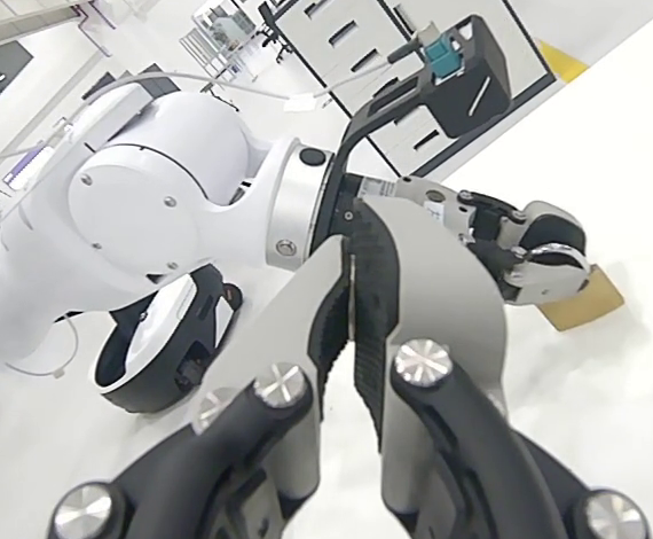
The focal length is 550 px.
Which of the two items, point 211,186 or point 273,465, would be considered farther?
point 211,186

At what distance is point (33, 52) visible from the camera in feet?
17.566

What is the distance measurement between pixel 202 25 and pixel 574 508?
5.851 metres

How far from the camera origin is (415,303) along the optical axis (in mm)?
98

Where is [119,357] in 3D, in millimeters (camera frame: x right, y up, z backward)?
(-906, -377, -2474)

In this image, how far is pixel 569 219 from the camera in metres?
0.319

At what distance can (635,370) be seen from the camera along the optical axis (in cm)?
29.1

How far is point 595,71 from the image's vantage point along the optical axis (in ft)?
1.688

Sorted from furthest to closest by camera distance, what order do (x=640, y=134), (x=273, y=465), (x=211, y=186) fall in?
1. (x=640, y=134)
2. (x=211, y=186)
3. (x=273, y=465)

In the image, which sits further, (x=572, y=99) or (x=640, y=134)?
(x=572, y=99)

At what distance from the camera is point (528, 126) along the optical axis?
0.541 metres

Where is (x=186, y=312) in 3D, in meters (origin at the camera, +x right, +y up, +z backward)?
(-0.556, -0.160, -2.268)

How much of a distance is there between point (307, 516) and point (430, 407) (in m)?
0.358

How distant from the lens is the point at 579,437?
0.952ft

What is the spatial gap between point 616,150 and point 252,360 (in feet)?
1.376

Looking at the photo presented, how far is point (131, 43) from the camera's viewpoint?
18.345ft

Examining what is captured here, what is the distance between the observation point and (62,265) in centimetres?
33.0

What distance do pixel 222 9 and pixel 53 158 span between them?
5.553m

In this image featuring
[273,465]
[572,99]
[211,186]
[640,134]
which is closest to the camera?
[273,465]

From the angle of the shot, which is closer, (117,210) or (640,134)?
(117,210)

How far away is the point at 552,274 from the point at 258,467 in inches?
10.50

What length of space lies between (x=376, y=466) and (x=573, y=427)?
0.470ft

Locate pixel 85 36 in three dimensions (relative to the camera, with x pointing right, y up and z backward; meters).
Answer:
(-2.461, 2.437, -5.449)
